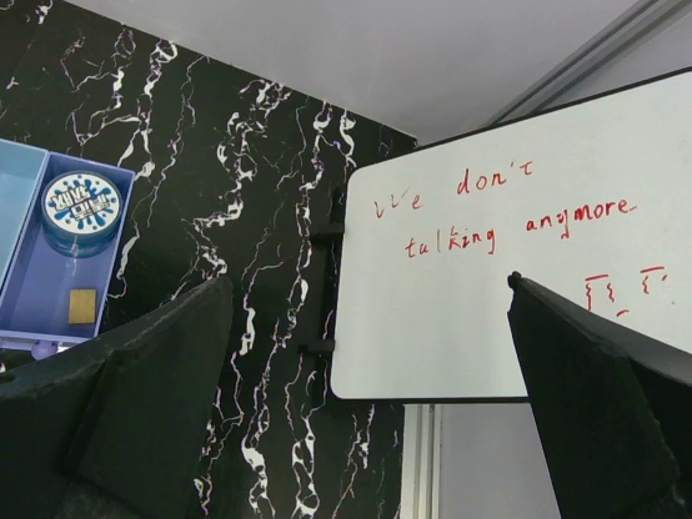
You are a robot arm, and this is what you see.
The lateral shift required before the jaws line up with the round blue tin at pixel (83, 203) is 10 in to the left.
Ignoring sideways offset, the round blue tin at pixel (83, 203) is ahead of the fingertips along the gripper's pointing direction by 9 in.
